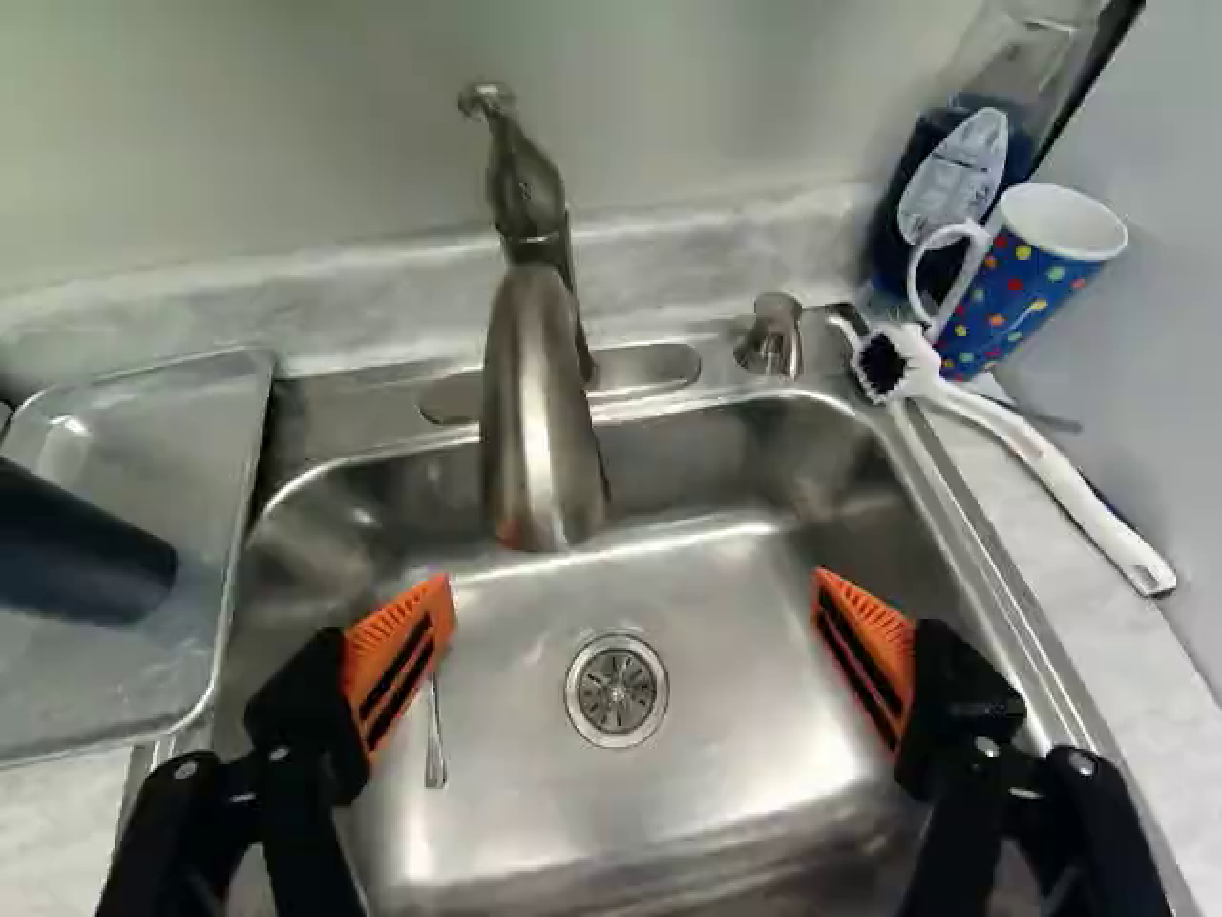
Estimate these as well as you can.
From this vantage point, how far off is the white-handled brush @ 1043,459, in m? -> 0.372 m
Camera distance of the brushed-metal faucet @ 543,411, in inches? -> 6.6 in
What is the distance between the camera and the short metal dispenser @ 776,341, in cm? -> 41.7 cm
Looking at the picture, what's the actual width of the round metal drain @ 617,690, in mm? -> 112 mm
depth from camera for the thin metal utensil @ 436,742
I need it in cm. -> 47.9 cm
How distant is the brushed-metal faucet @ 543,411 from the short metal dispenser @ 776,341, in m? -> 0.316 m
